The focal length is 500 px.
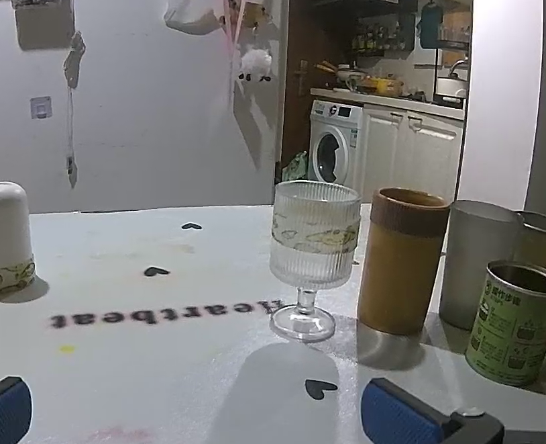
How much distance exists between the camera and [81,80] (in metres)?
1.198

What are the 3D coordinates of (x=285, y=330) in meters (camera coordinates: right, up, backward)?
(0.012, -0.092, -0.421)

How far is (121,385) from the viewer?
0.325 meters

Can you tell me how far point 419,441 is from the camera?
0.359 feet

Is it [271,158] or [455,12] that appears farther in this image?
[455,12]

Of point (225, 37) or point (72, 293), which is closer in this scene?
point (72, 293)

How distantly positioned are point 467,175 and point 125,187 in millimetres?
1509

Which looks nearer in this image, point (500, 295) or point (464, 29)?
point (500, 295)

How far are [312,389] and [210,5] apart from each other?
3.824 feet

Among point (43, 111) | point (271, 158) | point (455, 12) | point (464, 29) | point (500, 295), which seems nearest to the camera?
point (500, 295)

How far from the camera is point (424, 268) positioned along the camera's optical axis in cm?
42.3

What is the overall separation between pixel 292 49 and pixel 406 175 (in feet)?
4.871

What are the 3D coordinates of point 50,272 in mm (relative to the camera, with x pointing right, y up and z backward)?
(-237, -52, -498)

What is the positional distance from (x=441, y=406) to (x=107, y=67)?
1.166m

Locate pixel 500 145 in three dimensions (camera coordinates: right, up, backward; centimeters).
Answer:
(95.3, 32.8, -192.6)

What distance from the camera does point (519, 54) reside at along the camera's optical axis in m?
1.762

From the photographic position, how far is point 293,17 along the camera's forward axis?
345.2 centimetres

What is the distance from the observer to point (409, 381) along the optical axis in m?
0.365

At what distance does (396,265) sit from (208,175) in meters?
1.025

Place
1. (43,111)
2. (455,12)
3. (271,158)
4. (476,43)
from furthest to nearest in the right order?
1. (455,12)
2. (476,43)
3. (271,158)
4. (43,111)

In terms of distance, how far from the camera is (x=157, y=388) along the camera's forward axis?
32.8 cm

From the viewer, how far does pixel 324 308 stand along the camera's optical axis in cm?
48.0

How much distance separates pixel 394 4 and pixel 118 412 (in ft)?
10.502
